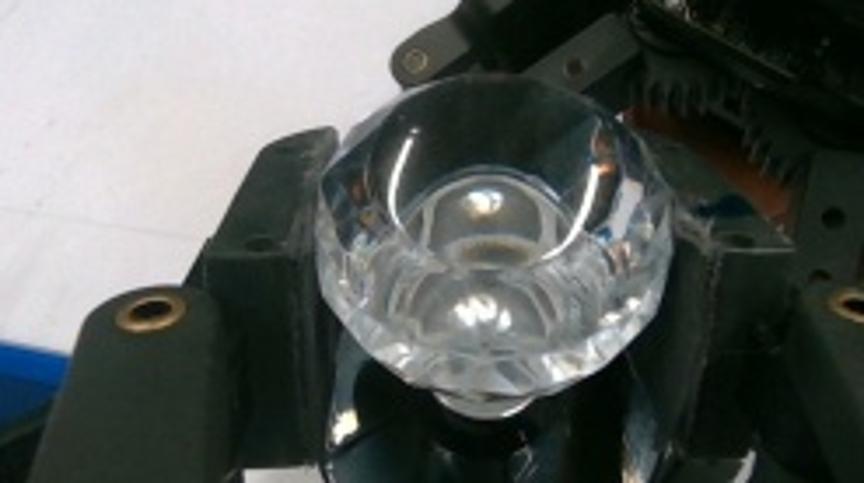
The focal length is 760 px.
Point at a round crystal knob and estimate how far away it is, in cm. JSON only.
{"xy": [494, 211], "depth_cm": 8.1}
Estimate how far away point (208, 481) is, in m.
0.057
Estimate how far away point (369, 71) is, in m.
0.300
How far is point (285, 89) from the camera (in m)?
0.296
